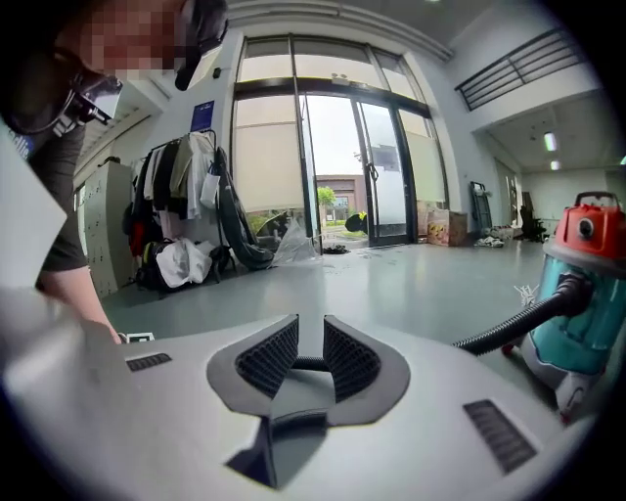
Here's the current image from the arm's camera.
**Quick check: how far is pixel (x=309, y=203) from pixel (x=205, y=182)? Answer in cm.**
Approximately 116.5 cm.

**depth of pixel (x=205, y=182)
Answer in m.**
1.074 m or so.

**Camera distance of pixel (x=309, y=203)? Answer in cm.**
Looks like 181.4 cm.

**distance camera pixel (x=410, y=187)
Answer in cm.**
Approximately 197.0 cm.

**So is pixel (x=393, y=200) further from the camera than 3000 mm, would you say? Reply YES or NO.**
NO

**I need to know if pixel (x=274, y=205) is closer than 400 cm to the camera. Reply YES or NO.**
YES

